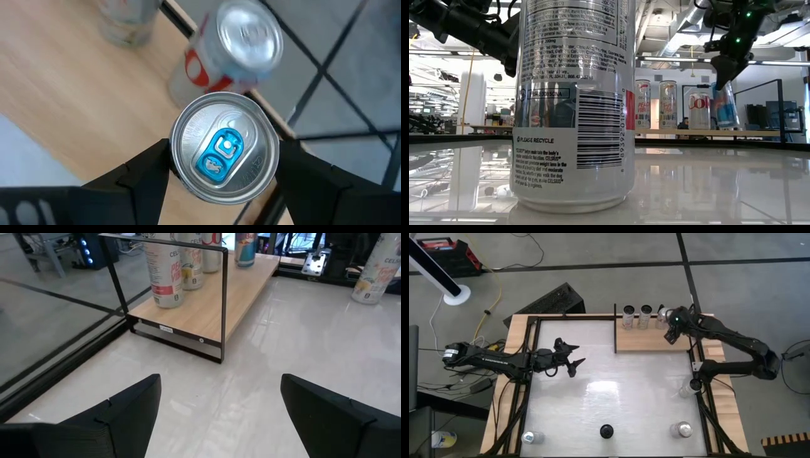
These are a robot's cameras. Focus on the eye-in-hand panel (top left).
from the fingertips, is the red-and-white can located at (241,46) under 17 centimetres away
Yes
